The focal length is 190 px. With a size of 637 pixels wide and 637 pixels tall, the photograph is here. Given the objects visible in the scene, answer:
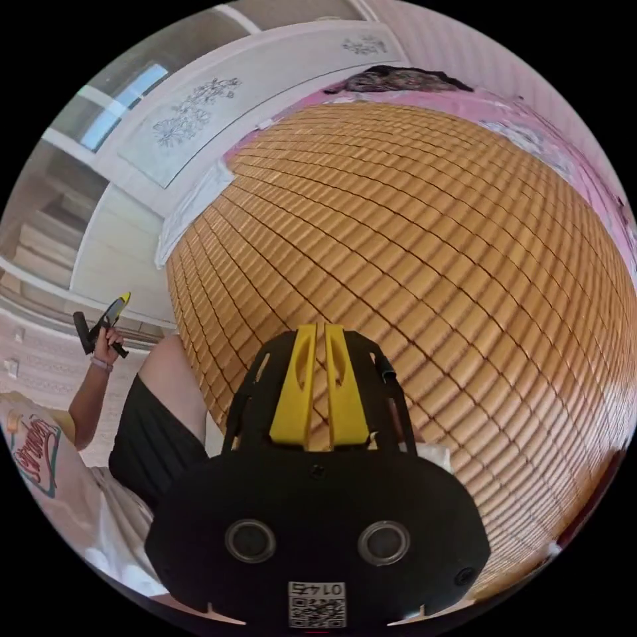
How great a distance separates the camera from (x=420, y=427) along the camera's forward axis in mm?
173
